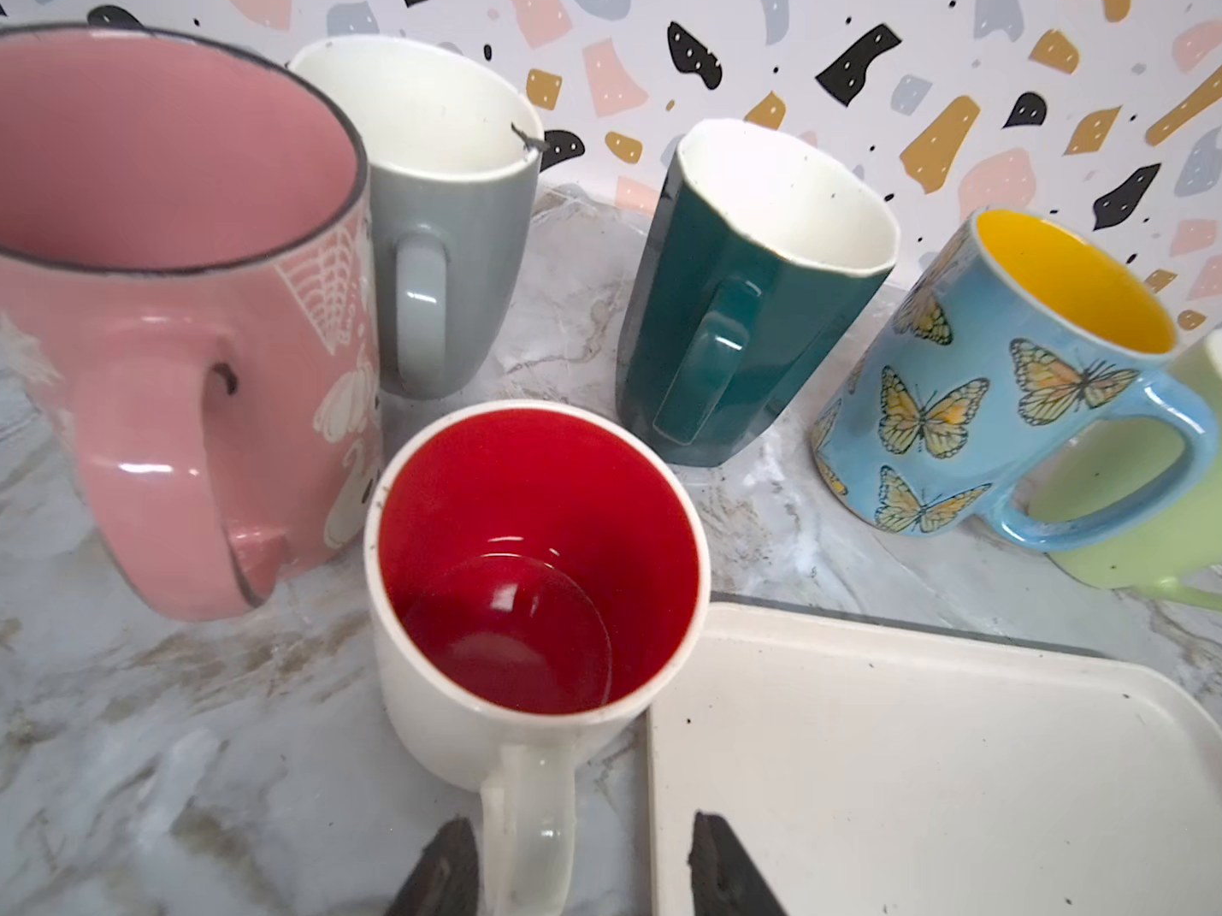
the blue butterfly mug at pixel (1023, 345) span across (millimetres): 129
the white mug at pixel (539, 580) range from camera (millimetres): 209
